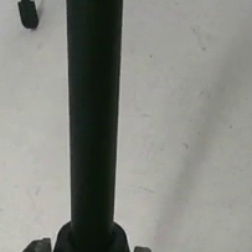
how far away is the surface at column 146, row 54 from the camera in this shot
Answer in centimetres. 35.4 centimetres
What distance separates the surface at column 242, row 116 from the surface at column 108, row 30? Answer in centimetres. 21.0 centimetres
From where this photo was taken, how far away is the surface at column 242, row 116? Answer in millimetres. 298 millimetres
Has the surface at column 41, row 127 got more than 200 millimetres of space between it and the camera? yes
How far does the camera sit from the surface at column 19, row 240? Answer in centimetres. 32.6 centimetres
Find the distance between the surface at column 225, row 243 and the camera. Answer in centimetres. 26.4 centimetres
